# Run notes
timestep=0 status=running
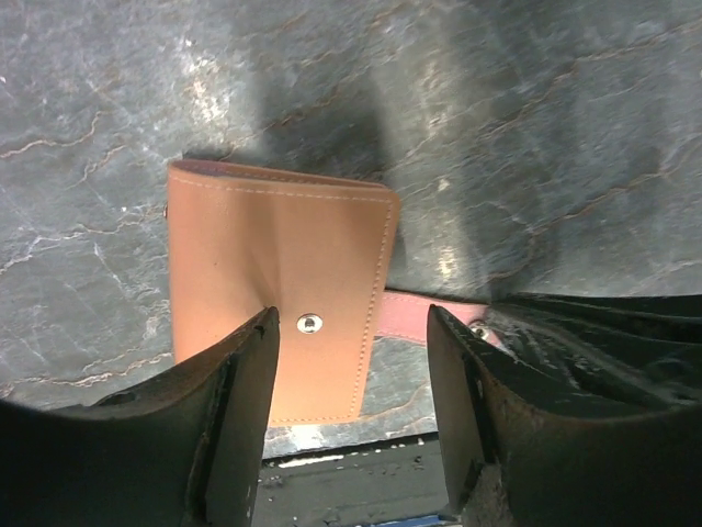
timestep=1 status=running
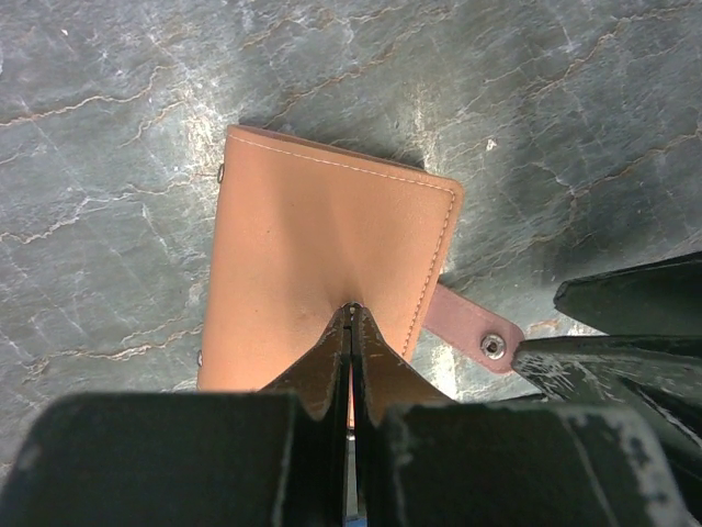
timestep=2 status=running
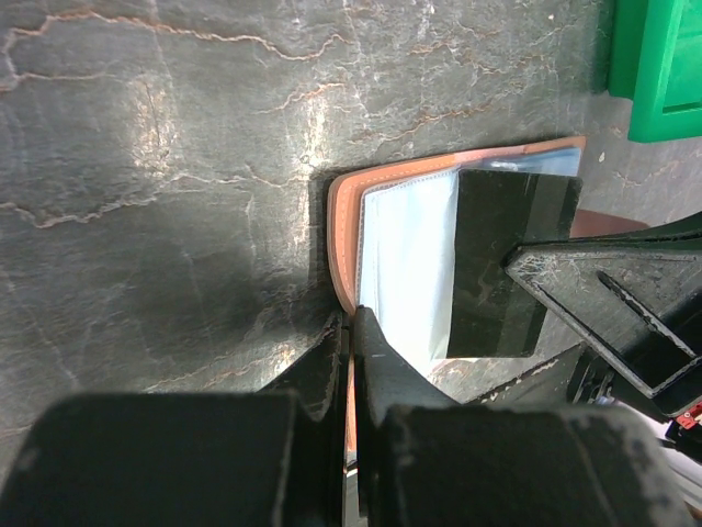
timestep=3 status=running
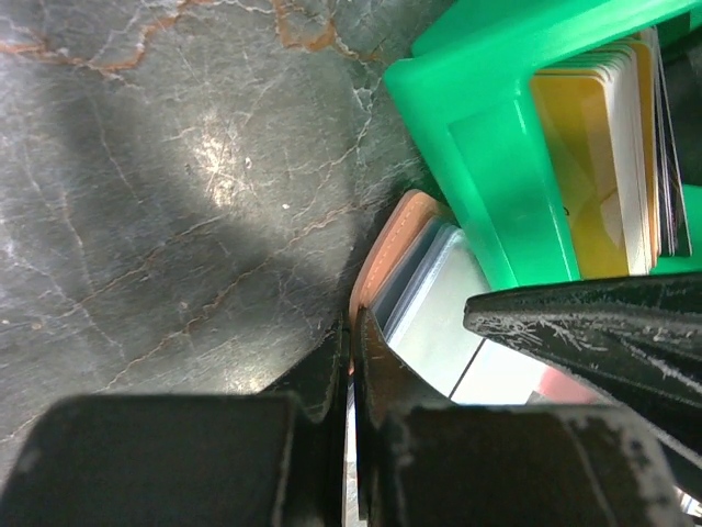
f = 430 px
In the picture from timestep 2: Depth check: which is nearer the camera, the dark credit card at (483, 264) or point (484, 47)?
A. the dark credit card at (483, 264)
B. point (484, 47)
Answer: B. point (484, 47)
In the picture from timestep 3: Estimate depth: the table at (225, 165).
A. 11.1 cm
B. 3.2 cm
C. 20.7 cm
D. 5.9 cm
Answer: A. 11.1 cm
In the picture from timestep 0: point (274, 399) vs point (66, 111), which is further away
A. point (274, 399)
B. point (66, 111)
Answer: A. point (274, 399)
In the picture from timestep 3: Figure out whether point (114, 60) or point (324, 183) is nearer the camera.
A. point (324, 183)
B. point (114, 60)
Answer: B. point (114, 60)
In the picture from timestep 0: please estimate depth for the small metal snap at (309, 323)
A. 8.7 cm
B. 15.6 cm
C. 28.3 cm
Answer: B. 15.6 cm
